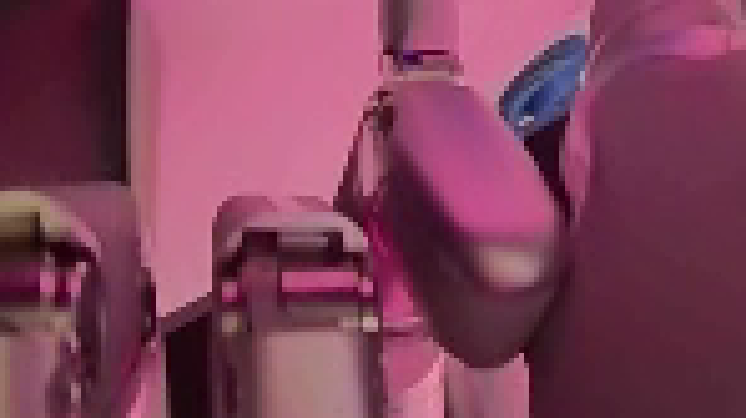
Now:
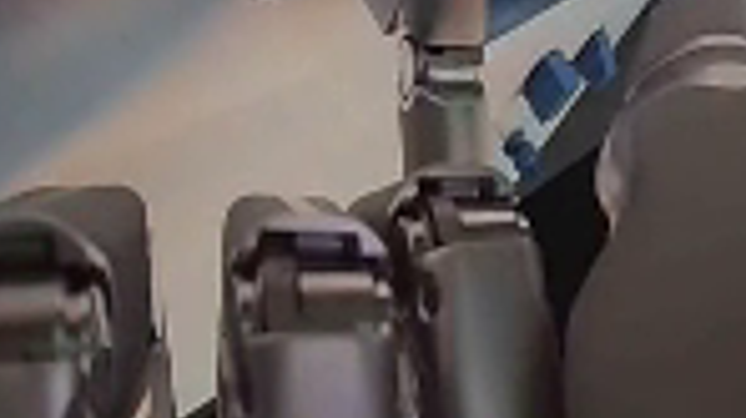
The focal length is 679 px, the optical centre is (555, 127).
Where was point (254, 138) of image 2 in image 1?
out of view
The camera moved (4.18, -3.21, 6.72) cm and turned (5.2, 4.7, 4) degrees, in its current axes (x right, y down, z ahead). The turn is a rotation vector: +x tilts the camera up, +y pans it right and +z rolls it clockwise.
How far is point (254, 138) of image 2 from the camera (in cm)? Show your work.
In image 1: out of view, so can't triangulate
Depth ≈ 17.6 cm
